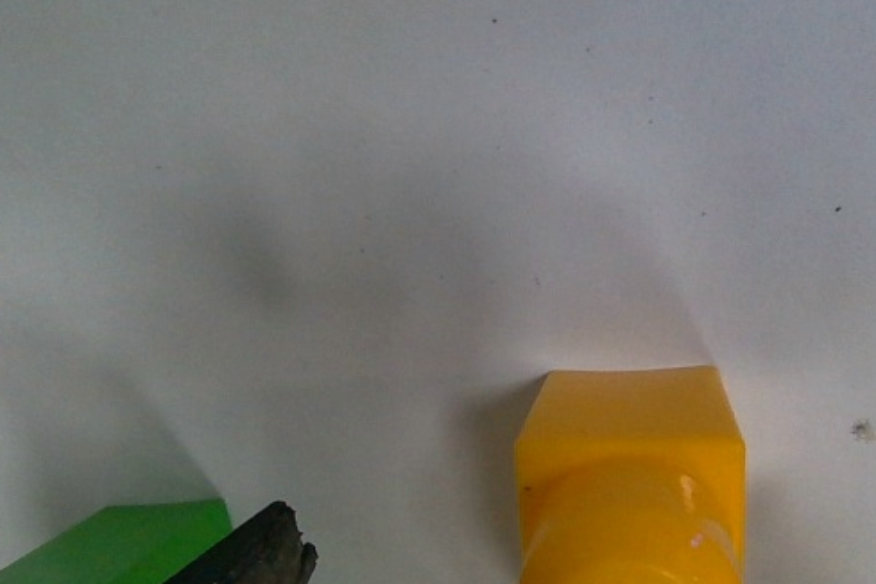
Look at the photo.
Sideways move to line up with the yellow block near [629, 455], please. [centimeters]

0.6 to the right

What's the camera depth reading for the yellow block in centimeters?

9.4

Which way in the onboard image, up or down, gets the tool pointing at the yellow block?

up

